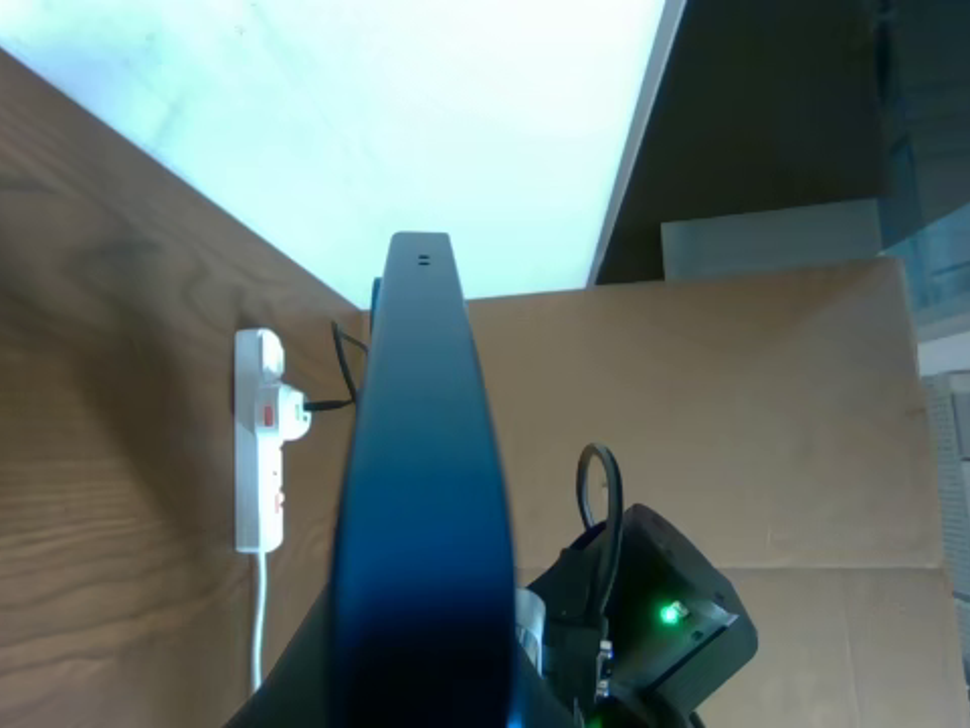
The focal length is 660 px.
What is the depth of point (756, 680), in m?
0.869
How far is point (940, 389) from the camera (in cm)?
317.3
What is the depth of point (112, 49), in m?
0.364
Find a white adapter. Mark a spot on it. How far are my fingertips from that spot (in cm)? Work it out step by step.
Where the fingertips would meet: at (386, 597), depth ≈ 9.5 cm
White adapter: at (273, 421), depth ≈ 58.3 cm
Forward = object depth - fingertip depth = 58.3 - 9.5 = 48.8 cm
Right of the fingertips ≈ -10.5 cm
Down from the fingertips ≈ 1.6 cm
Straight-line distance = √(forward² + right² + down²) = √(48.8² + (-10.5)² + 1.6²) = 49.9 cm
